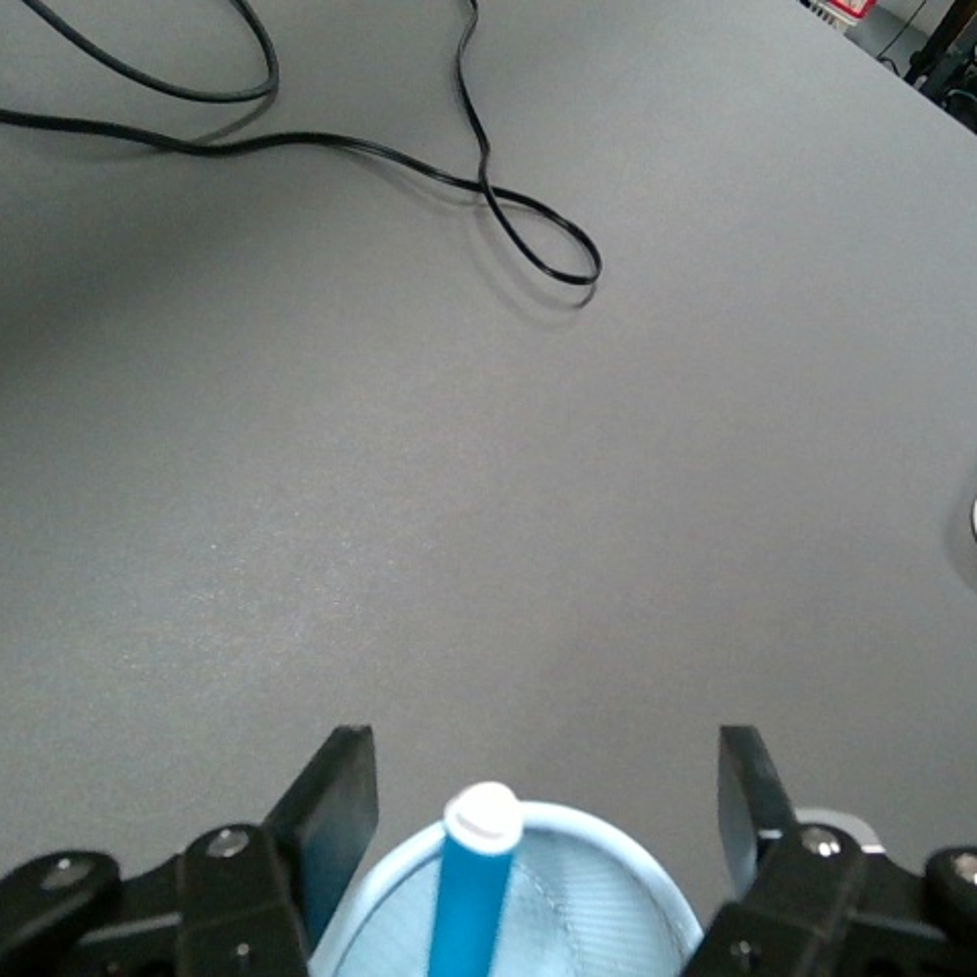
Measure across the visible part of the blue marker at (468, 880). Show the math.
Actual size ≈ 1.3 cm
Opposite edges: (440, 877), (504, 884)
Apparent size = √((504 − 440)² + (884 − 877)²) = 64 px
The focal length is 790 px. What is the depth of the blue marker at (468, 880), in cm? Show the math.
Depth = focal length × actual size / apparent size = 790 × 1.3 / 64 = 16.0 cm
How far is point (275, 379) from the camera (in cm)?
31.2
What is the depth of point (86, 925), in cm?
9.9
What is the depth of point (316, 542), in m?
0.288
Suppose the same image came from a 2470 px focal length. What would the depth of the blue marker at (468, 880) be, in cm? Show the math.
Depth = focal length × actual size / apparent size = 2470 × 1.3 / 64 = 50.2 cm
